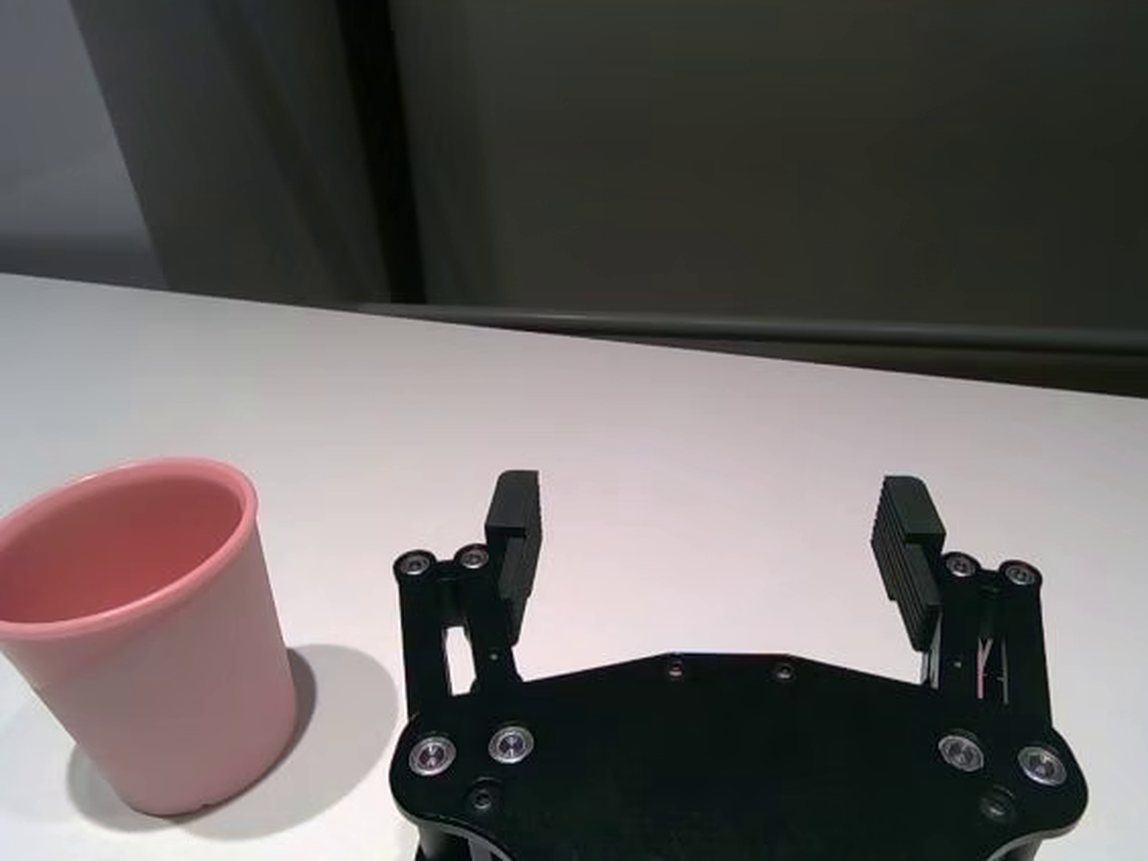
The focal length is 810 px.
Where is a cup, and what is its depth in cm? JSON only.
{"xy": [137, 611], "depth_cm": 18.6}
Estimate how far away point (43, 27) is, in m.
0.53
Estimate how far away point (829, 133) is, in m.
0.85
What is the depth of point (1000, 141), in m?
0.84
